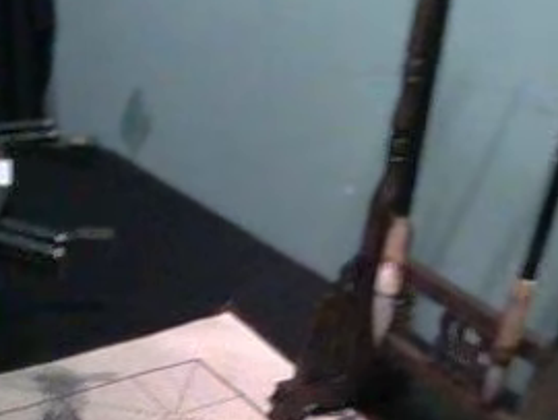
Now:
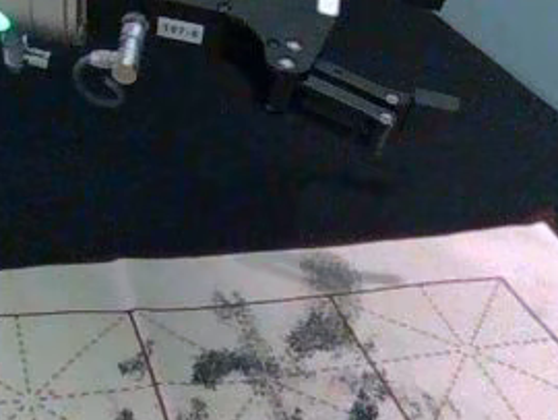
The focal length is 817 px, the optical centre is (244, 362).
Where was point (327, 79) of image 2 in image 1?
[9, 231]
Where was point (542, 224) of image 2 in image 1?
[226, 313]
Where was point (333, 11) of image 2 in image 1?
[7, 181]
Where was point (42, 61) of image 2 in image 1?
out of view
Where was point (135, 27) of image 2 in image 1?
out of view
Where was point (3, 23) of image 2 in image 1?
out of view
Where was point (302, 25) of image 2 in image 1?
out of view
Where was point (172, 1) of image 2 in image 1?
out of view
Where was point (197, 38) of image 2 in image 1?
out of view
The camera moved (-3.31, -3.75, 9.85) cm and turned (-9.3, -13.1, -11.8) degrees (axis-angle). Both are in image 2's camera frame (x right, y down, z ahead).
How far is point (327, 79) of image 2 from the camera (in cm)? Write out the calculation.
Same point in image 1: (9, 231)
Lens distortion: small
With the camera's turn undone = (9, 231) rotated by (9.3, 13.1, 11.8) degrees = (241, 70)
Parallax in x = 241 - 327 = -86 px
Pixels from centre = 241 - 244 = -3 px
Depth = (focal length · move right - pixels from centre · move ahead) / parallax = (817 · (-3.31) - (-3) · 9.85) / (-86) = (-2704.27 - (-29.55)) / (-86) = -2674.72 / (-86) = 31.1 cm
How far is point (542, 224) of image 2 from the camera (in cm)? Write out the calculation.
Same point in image 1: (226, 313)
Lens distortion: small
With the camera's turn undone = (226, 313) rotated by (9.3, 13.1, 11.8) degrees = (441, 192)
Parallax in x = 441 - 542 = -101 px
Pixels from centre = 441 - 244 = 197 px
Depth = (focal length · move right - pixels from centre · move ahead) / parallax = (817 · (-3.31) - 197 · 9.85) / (-101) = (-2704.27 - 1940.45) / (-101) = -4644.72 / (-101) = 46.0 cm
